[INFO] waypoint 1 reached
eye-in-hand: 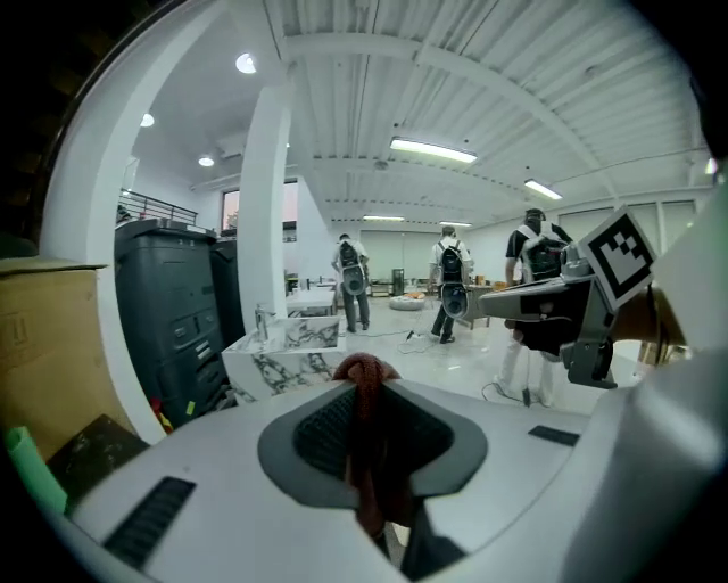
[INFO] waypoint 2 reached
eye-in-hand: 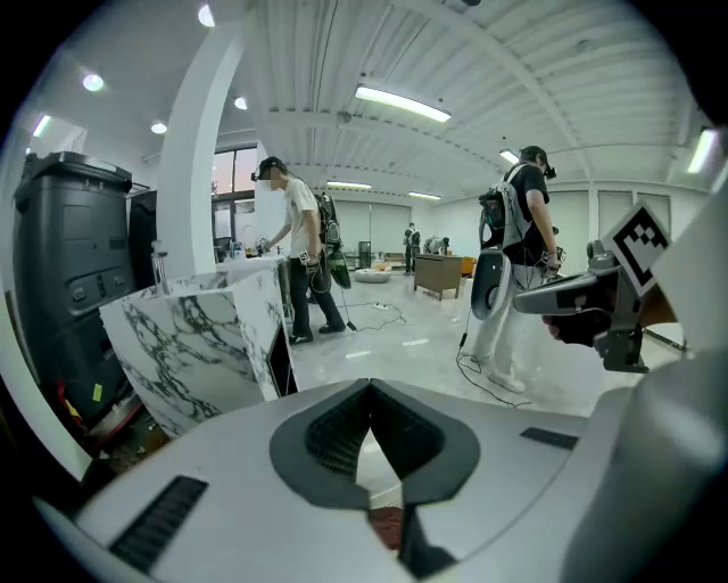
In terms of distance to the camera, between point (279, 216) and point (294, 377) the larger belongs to point (279, 216).
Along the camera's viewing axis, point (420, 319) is 2.09 metres out.
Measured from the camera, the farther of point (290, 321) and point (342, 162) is point (342, 162).
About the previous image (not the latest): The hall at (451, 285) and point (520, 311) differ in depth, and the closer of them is point (520, 311).
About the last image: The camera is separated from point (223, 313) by 0.28 metres.
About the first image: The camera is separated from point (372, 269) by 6.15 metres.
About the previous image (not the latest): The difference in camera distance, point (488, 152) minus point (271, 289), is 0.85 metres.
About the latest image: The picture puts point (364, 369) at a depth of 1.23 metres.
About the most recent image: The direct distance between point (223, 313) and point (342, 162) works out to 4.44 metres.
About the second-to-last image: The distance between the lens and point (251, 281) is 0.98 metres.
